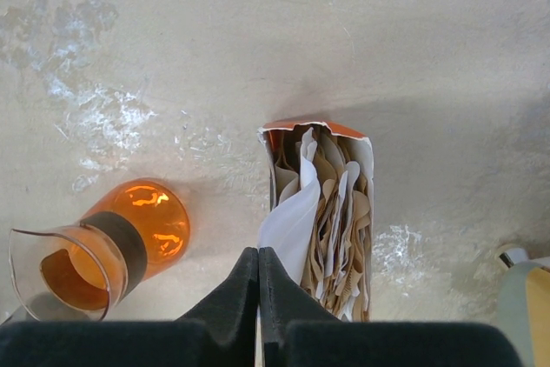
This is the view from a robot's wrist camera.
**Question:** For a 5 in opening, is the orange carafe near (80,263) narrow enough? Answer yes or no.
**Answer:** yes

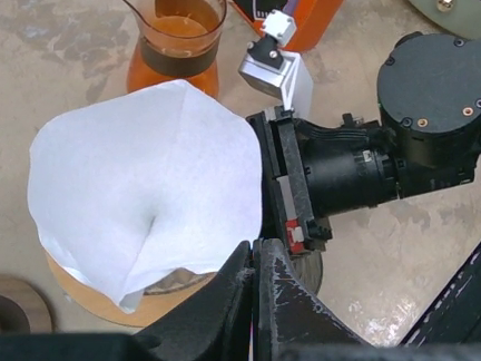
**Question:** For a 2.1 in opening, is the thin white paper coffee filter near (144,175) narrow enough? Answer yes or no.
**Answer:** no

